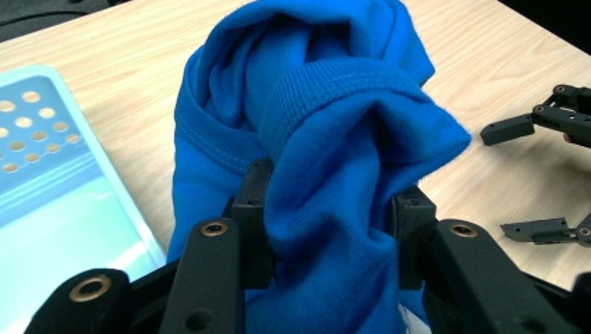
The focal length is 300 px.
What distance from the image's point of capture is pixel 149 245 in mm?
146

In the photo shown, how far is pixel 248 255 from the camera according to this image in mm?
79

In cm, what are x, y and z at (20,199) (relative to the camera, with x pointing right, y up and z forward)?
(-21.6, -2.6, 23.6)

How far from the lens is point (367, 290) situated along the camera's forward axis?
7.1 centimetres

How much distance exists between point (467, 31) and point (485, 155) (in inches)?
7.45

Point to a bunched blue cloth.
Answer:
[328, 146]

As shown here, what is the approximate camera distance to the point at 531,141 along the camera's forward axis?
0.302 m

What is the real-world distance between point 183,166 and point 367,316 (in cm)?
7.9

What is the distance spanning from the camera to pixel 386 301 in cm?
7.4

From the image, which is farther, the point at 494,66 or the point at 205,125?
the point at 494,66

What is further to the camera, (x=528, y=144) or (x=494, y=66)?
(x=494, y=66)

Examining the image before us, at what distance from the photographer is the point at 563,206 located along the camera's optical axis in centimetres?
26.8

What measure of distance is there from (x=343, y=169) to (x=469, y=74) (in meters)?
0.346

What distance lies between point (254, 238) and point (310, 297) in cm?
2.0

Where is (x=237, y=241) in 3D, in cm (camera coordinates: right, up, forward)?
(-1.3, -1.7, 6.7)

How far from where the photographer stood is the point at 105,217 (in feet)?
0.764

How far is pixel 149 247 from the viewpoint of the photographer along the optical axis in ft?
0.477

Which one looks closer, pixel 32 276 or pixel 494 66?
pixel 32 276
